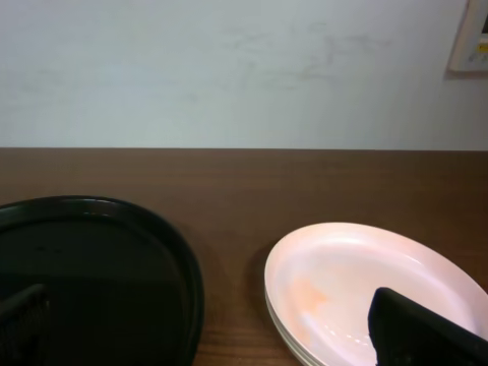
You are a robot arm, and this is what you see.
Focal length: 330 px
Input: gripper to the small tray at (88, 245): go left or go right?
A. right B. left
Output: B.
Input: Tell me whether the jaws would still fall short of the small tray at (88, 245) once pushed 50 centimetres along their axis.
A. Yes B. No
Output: B.
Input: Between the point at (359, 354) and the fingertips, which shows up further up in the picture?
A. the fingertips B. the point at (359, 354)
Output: A.
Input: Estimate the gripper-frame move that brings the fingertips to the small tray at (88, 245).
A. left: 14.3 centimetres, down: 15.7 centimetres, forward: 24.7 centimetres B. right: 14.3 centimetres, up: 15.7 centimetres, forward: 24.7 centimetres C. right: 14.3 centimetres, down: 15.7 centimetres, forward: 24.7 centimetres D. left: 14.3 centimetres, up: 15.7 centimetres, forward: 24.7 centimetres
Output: A.
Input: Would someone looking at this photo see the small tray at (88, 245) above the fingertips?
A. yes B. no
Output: A.
